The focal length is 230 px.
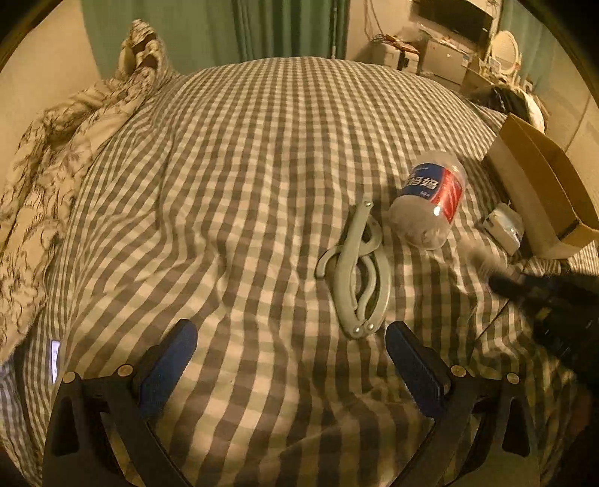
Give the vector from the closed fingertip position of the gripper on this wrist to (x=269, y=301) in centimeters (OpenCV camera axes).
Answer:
(-1.5, -0.2, 3.7)

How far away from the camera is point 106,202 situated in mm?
182

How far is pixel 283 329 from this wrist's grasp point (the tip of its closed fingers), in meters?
0.035

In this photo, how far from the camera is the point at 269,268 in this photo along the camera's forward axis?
176mm

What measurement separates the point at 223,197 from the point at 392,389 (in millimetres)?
215

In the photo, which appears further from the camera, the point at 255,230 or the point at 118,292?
the point at 255,230

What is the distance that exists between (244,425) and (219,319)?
0.067m

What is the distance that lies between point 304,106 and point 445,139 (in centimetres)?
22.3

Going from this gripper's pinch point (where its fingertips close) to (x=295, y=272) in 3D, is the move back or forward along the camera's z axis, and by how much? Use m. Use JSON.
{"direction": "forward", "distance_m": 0.054}

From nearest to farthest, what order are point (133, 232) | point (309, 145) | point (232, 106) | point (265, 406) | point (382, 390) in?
point (265, 406) → point (382, 390) → point (133, 232) → point (309, 145) → point (232, 106)

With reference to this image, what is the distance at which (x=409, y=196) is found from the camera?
169mm

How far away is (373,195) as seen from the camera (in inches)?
8.66

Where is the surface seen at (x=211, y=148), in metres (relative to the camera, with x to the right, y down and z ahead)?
(-0.092, -0.125, 0.237)

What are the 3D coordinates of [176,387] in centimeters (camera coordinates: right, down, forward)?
(-5.4, 6.2, 8.6)

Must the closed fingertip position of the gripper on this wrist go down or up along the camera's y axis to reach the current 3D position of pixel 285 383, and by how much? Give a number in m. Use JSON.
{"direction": "down", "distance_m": 0.035}

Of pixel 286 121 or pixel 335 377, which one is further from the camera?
pixel 286 121

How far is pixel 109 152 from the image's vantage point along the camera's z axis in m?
0.230

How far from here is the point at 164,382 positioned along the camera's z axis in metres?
0.069

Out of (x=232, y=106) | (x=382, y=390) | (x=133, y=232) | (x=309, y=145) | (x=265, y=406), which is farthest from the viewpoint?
(x=232, y=106)

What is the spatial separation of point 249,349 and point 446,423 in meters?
0.107

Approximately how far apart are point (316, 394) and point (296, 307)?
0.066m

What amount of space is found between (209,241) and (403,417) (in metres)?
0.182

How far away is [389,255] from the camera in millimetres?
194

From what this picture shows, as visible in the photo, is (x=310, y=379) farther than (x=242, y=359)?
Yes

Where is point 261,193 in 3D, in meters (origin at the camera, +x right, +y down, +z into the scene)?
(-0.027, -0.059, 0.212)

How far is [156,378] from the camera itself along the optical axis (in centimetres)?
6.5

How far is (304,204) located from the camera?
0.704 ft
